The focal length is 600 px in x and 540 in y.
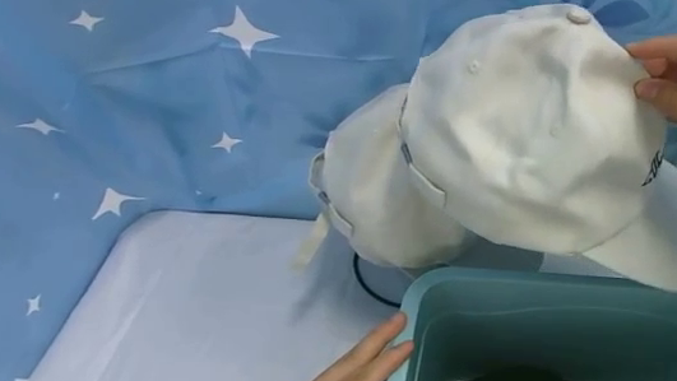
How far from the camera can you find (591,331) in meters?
0.517

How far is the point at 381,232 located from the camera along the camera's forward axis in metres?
0.505

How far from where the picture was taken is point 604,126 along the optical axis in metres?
0.311

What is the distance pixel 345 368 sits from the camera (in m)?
0.435

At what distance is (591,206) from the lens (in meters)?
0.338

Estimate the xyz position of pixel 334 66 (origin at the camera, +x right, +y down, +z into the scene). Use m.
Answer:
(-0.004, -0.137, 0.610)

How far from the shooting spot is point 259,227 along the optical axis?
0.764 metres

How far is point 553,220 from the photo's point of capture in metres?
0.332

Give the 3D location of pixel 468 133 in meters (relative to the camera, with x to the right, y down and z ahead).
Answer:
(0.075, -0.037, 0.347)

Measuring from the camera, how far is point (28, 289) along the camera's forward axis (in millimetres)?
647

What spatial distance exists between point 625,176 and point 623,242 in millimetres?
48

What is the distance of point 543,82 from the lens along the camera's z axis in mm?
327

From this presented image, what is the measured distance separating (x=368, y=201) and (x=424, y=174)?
136 millimetres

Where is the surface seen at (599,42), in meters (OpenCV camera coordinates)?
(0.146, -0.094, 0.315)
